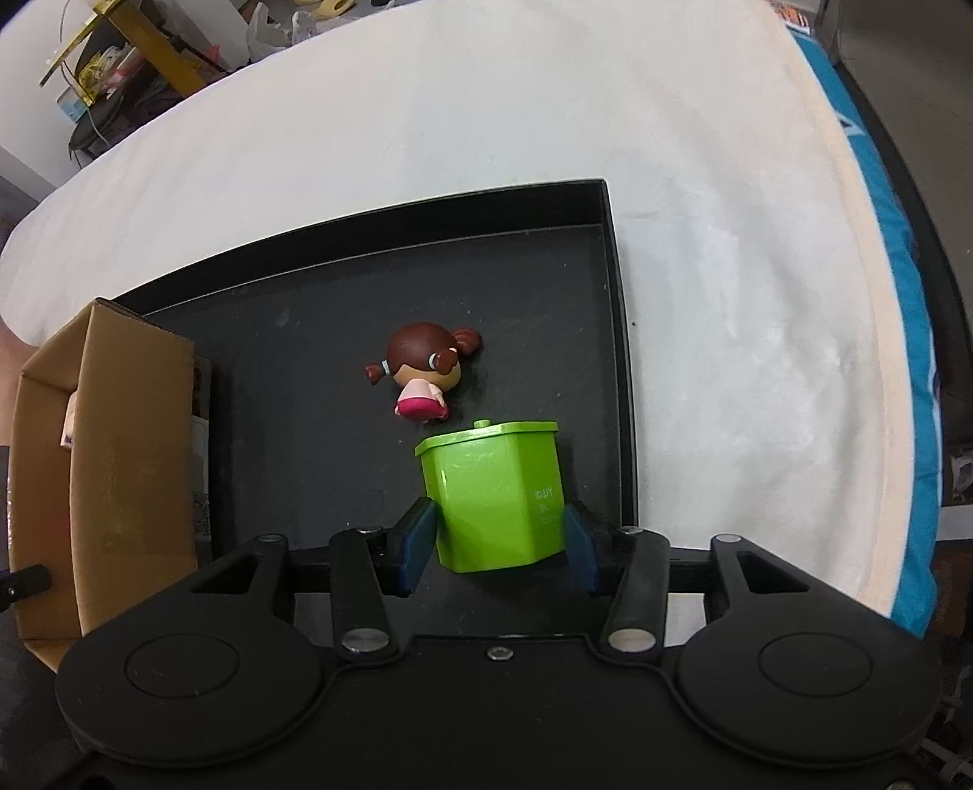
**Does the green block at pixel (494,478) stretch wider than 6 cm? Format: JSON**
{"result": false}

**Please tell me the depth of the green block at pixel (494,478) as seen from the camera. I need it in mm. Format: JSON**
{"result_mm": 137}

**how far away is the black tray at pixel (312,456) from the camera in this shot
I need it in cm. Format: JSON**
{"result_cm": 22.3}

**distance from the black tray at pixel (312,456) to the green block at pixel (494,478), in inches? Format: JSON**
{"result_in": 5.1}

